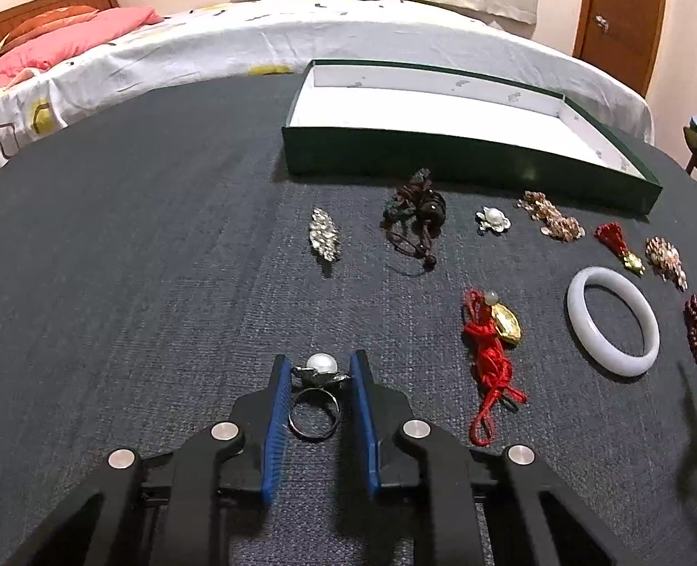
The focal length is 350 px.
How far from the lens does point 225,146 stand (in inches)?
10.16

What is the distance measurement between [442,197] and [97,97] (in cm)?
70.4

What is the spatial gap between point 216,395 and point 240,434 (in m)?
0.055

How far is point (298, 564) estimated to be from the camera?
0.083 meters

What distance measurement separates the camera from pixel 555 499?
0.052 m

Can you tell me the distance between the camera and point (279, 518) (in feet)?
0.307

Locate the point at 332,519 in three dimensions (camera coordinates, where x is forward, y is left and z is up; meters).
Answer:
(0.095, 0.004, -0.078)

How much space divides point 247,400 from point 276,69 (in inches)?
22.35

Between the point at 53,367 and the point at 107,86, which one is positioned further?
the point at 107,86

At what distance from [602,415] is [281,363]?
0.143 meters

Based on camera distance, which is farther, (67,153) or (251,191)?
(67,153)

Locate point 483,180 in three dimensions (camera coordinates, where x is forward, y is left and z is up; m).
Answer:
(0.220, -0.095, 0.071)

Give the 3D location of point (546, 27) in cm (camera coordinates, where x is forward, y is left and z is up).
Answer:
(139.6, -124.6, 153.1)

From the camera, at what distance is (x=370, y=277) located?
0.165m

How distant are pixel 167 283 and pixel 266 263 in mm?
53

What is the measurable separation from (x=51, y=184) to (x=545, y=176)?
0.437 meters

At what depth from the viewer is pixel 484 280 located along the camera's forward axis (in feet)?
0.549

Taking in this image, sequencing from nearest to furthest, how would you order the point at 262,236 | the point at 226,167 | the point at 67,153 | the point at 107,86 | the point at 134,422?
the point at 134,422, the point at 262,236, the point at 226,167, the point at 67,153, the point at 107,86

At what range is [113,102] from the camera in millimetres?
490

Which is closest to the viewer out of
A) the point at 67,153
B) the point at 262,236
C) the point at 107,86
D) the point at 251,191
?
the point at 262,236

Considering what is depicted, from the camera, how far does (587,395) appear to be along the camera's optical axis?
4.89 inches

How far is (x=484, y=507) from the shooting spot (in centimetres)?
6.6
